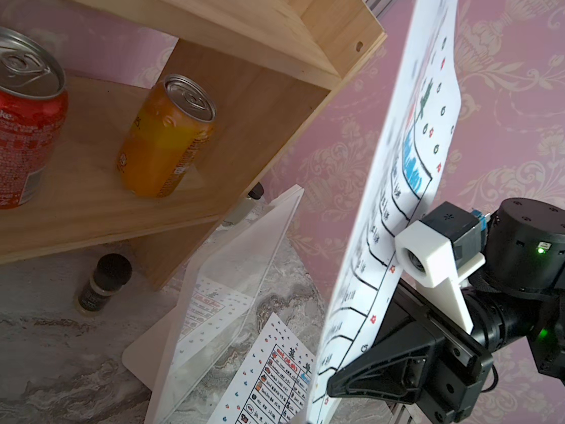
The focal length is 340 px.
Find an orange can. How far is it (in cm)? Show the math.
Pixel: (169, 132)
Edges: (129, 189), (198, 86)
Size in the image = sqrt((198 - 129)^2 + (189 - 86)^2) = 124 px
Actual size: about 12.1 cm
Distance from the camera = focal length * actual size / size in the image = 340 * 12.1 / 124 = 33.2 cm
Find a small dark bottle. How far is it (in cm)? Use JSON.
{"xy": [112, 274], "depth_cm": 42.8}
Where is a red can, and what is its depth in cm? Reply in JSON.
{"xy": [0, 116], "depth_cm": 20.7}
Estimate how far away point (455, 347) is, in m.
0.25
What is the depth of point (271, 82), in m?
0.37
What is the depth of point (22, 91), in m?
0.21
